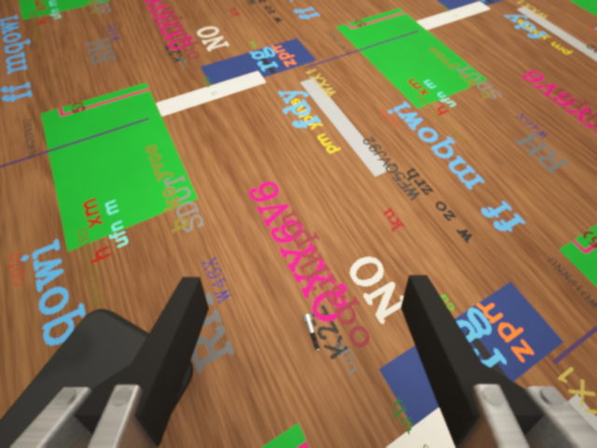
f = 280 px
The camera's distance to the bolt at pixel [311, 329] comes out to sixteen centimetres.
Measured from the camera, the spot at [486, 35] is thirty-one centimetres away.
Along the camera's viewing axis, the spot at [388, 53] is twenty-nine centimetres out.
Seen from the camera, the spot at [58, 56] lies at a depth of twenty-seven centimetres.
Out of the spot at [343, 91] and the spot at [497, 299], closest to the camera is the spot at [497, 299].
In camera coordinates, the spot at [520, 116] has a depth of twenty-five centimetres.
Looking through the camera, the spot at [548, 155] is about twenty-three centimetres away.
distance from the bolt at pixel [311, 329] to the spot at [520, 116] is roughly twenty-seven centimetres
